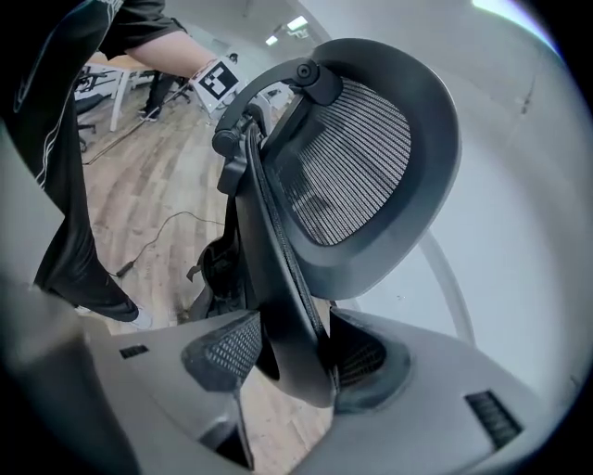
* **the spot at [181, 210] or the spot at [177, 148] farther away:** The spot at [177, 148].
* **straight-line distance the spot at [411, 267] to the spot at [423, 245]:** 0.26 meters.
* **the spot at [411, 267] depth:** 1.17 meters.
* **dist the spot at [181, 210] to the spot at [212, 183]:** 0.57 meters.
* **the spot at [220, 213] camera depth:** 1.31 meters.
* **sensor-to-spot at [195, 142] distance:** 1.51 meters.
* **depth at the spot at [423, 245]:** 1.11 meters.
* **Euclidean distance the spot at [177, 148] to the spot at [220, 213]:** 1.11 meters.
